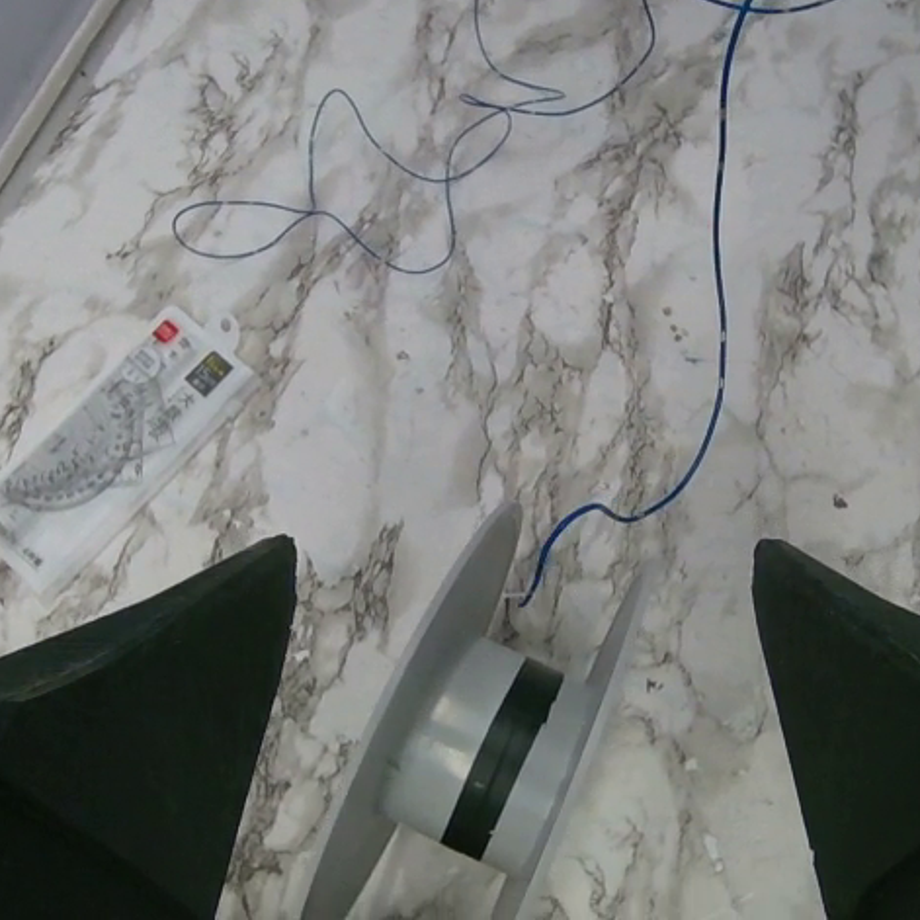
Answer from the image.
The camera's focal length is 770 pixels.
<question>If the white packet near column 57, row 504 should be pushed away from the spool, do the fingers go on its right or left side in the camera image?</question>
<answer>Right</answer>
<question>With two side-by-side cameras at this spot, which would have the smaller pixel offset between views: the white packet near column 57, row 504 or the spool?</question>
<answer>The white packet</answer>
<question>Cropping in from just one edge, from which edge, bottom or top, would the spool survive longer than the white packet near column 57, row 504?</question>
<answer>Top</answer>
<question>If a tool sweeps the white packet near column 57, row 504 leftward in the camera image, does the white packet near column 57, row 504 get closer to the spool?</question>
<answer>No</answer>
